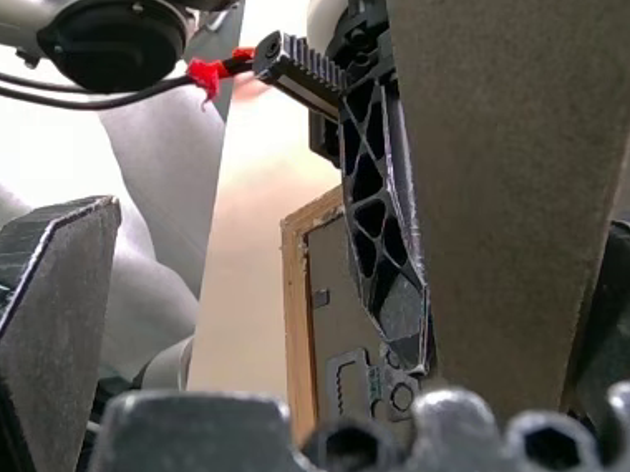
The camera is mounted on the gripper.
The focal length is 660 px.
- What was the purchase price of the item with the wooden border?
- The purchase price cannot be determined from the photo.
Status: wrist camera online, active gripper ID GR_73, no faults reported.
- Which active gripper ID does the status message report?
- The status message reports the active gripper ID as GR_73.
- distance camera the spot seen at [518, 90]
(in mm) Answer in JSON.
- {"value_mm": 75}
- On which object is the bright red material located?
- The bright red material is on a black cable.
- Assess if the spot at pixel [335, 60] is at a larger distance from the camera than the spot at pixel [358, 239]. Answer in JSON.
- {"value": true}
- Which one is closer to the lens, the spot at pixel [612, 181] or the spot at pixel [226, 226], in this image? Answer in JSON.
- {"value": "spot at pixel [612, 181]"}
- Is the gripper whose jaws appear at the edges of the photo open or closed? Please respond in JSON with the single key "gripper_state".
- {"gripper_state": "open"}
